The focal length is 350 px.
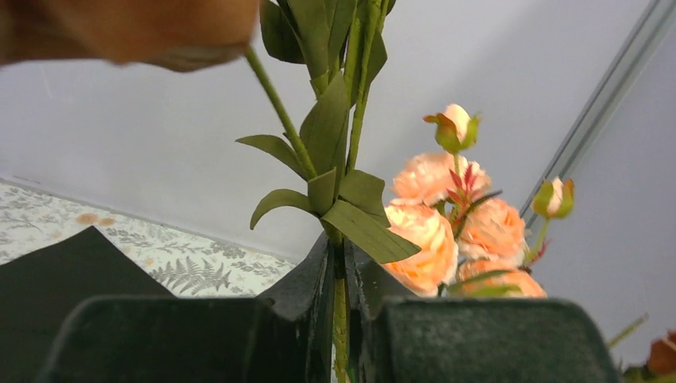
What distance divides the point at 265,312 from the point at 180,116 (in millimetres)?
713

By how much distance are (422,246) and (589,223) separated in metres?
0.454

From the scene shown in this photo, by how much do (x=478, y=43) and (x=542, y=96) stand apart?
0.466 ft

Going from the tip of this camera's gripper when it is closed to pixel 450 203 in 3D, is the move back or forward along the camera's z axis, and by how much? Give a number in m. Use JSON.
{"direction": "forward", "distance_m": 0.091}

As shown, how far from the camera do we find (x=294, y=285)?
0.086 metres

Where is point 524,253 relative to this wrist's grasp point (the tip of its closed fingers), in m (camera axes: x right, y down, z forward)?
(0.146, 0.027, 0.121)

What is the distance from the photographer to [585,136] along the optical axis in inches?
22.48

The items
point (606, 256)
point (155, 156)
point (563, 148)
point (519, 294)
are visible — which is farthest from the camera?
point (155, 156)

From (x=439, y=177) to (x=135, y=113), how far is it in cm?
65.3

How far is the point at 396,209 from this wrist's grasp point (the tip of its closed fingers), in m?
0.107

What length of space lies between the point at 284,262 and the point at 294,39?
2.294 ft

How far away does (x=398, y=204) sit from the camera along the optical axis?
252 mm

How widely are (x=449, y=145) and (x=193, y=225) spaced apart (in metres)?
0.703

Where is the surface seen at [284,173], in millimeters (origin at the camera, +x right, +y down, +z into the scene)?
(-115, -44, 694)

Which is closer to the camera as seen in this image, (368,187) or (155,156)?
(368,187)

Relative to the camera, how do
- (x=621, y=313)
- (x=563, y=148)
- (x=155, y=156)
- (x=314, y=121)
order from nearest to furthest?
(x=314, y=121), (x=621, y=313), (x=563, y=148), (x=155, y=156)

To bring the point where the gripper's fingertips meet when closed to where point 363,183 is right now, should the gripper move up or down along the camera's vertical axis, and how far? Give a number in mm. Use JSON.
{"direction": "up", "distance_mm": 23}

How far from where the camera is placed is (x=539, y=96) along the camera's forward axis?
57.3 cm

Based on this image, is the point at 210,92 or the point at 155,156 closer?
the point at 210,92

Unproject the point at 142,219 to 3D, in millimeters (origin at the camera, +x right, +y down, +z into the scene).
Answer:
(-452, 55, 778)

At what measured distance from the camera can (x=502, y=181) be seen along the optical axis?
65.2cm

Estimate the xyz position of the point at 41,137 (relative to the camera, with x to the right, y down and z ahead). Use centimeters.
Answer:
(-63.6, -12.3, 72.2)

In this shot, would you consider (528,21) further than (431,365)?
Yes

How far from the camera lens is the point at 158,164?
2.358ft

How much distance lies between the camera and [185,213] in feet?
2.545

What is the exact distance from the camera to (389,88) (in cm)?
59.5

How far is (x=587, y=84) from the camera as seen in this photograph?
1.816ft
